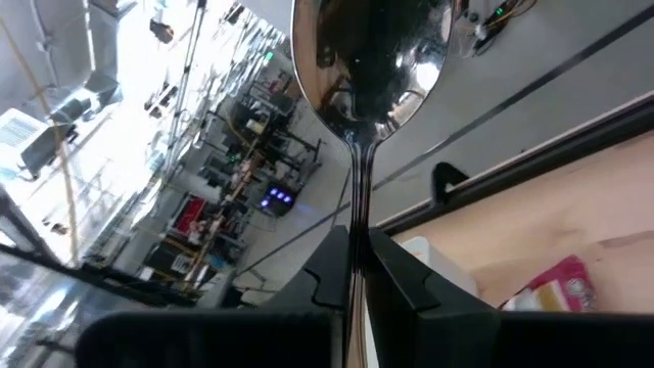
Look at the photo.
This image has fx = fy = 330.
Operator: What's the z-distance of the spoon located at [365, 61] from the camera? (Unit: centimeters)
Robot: 8.4
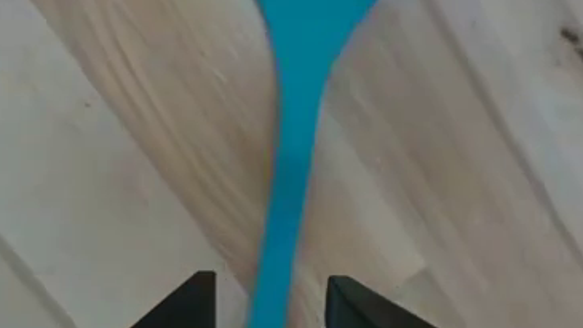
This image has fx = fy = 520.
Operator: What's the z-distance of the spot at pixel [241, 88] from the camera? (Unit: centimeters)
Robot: 13.0
